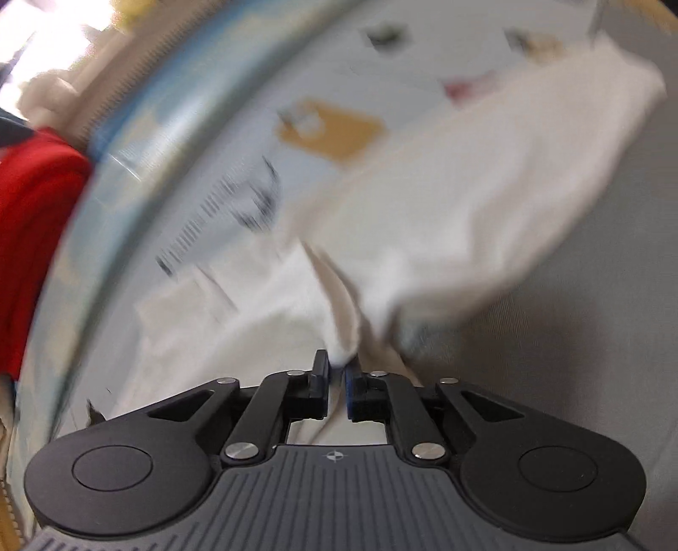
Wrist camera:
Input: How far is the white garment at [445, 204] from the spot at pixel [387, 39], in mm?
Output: 258 mm
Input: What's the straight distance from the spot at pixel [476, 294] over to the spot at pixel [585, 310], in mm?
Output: 77 mm
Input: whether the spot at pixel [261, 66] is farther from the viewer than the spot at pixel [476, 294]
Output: yes
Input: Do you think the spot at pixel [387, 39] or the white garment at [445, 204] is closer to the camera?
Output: the white garment at [445, 204]
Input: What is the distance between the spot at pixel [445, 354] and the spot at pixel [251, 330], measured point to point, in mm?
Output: 122 mm
